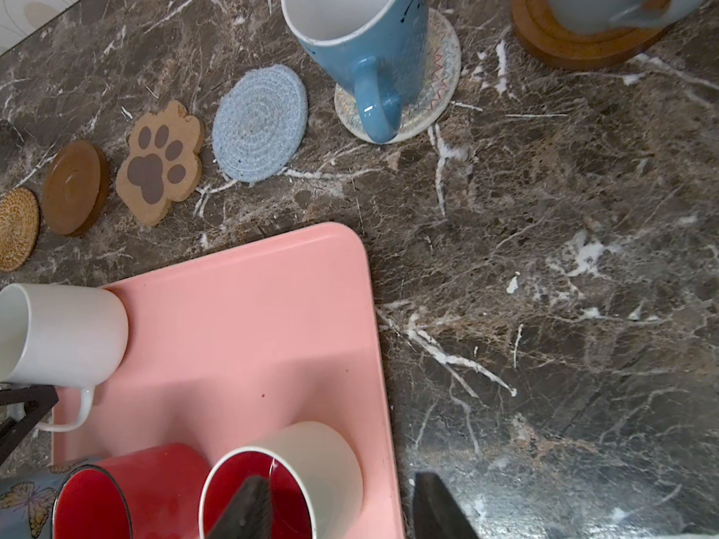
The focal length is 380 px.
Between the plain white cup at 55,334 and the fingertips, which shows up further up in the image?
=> The plain white cup at 55,334 is further up in the image.
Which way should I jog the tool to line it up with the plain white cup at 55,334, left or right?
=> Left, no doubt.
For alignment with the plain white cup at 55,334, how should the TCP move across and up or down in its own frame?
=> Go 247 mm left and 99 mm down.
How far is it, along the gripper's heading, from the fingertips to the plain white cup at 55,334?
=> 213 mm forward.
